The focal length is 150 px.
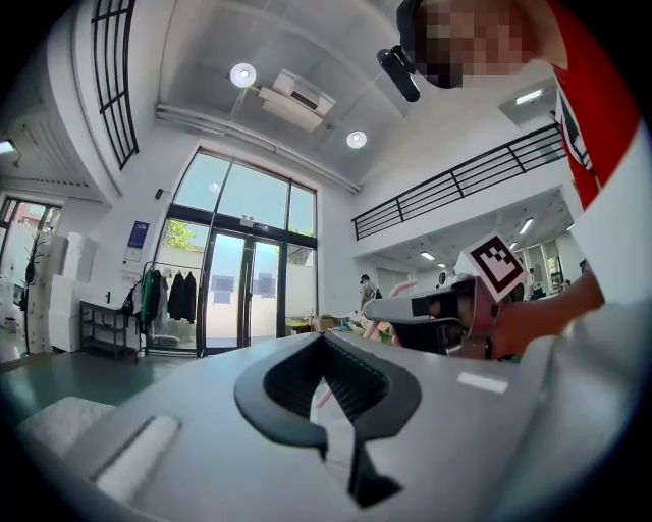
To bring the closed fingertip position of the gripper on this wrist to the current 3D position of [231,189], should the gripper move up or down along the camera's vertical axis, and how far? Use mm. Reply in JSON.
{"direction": "up", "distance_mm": 1642}

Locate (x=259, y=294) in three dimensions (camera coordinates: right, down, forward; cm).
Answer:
(-133.1, 72.7, 296.5)

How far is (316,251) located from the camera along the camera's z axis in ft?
13.48

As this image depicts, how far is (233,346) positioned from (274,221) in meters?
2.84

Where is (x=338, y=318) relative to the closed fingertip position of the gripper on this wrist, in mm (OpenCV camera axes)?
(319, 1306, 3224)

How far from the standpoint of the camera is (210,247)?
8.201 feet

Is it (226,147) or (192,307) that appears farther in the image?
(226,147)

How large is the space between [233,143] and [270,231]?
7.892 feet

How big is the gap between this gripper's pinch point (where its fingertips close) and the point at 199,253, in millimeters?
3217

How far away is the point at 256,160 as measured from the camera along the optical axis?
3324 mm

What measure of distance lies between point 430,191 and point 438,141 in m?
1.51

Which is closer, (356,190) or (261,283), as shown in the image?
(261,283)

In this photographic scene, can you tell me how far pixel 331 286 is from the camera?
3.84 meters

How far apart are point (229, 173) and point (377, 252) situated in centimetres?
438.1

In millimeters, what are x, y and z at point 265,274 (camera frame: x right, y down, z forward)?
(-1254, 342, 3138)

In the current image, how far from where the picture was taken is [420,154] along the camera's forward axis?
128.78 inches

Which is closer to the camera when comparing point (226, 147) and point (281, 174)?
point (226, 147)

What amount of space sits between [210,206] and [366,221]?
4102 millimetres

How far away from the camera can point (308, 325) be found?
3.17 meters

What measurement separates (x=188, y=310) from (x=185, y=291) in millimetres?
292

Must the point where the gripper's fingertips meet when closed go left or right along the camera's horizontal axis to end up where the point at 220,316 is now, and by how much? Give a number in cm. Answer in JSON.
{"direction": "left", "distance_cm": 190.8}

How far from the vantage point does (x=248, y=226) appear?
3042mm

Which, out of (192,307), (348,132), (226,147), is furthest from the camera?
(348,132)

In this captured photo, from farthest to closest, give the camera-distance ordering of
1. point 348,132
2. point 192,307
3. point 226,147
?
point 348,132, point 226,147, point 192,307

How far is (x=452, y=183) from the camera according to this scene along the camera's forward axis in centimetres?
265.9

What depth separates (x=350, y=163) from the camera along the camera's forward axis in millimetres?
5066

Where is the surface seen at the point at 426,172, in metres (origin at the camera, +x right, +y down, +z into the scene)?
(2.565, -2.163, 3.149)
